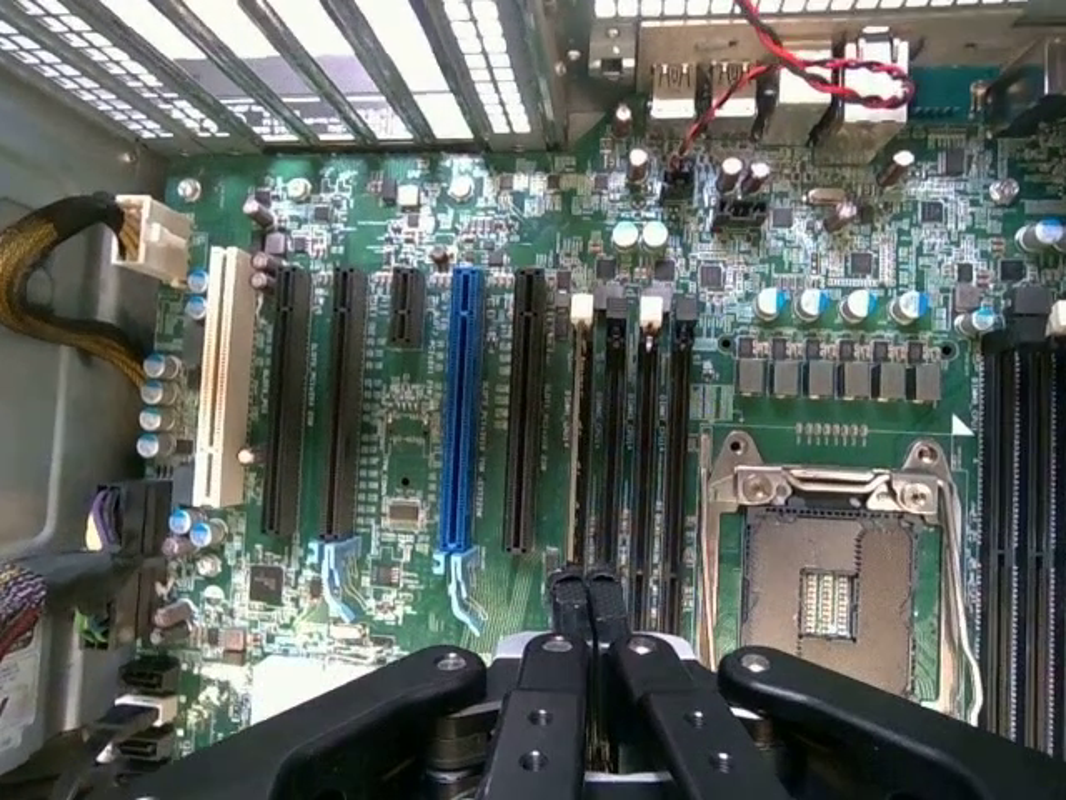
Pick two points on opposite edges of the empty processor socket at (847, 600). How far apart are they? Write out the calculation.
True size: about 4.9 cm
Opposite edges: (745, 597), (912, 603)
Size in pixels = sqrt((912 - 745)^2 + (603 - 597)^2) = 167 px
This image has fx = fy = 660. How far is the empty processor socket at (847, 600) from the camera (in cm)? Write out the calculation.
Depth = focal length * true size / size in pixels = 660 * 4.9 / 167 = 19.4 cm
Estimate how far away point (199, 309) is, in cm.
22.2
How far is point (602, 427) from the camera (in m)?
0.209
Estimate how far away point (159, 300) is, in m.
0.233
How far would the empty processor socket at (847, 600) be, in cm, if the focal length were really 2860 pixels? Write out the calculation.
Depth = focal length * true size / size in pixels = 2860 * 4.9 / 167 = 83.9 cm
